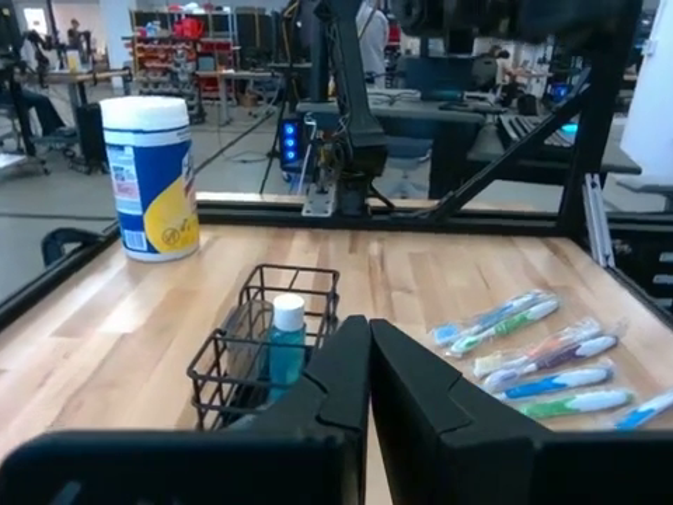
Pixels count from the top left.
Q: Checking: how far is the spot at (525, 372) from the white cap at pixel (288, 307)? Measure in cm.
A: 25.3cm
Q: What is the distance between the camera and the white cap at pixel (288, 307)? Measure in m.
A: 0.349m
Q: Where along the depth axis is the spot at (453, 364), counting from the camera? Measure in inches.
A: 18.0in
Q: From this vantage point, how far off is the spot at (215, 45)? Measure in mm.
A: 4392mm
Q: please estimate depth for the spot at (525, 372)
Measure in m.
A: 0.446m
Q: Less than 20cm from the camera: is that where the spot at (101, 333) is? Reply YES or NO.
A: NO
